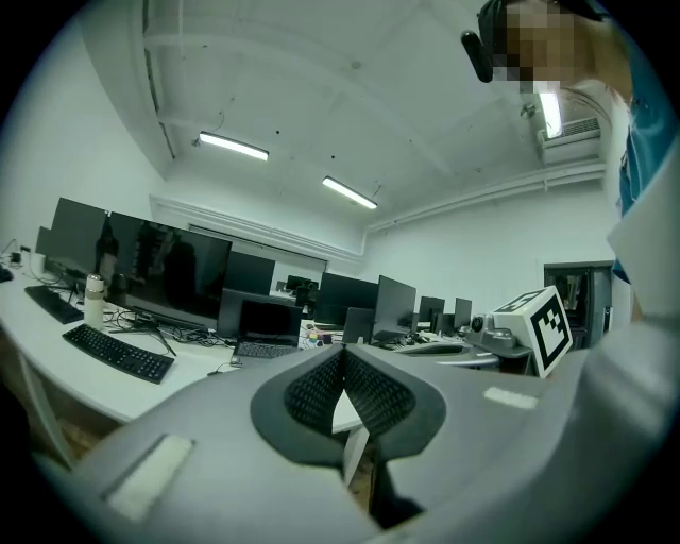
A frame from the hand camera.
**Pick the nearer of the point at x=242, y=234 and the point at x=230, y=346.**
The point at x=230, y=346.

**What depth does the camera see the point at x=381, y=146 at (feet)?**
7.1 ft.

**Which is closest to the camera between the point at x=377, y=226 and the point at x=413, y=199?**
The point at x=413, y=199.

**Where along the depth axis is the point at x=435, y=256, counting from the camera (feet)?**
8.7 ft.

